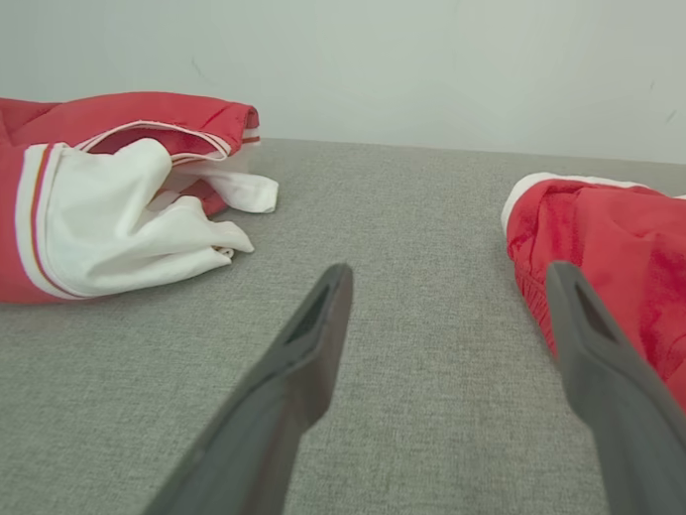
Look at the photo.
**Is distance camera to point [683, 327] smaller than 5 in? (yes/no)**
no

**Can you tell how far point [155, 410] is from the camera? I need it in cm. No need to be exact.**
23 cm

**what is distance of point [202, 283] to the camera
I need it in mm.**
293 mm

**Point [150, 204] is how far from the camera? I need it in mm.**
299 mm

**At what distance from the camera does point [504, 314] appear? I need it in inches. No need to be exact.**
10 in

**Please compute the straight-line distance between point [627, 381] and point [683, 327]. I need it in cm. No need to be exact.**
15 cm

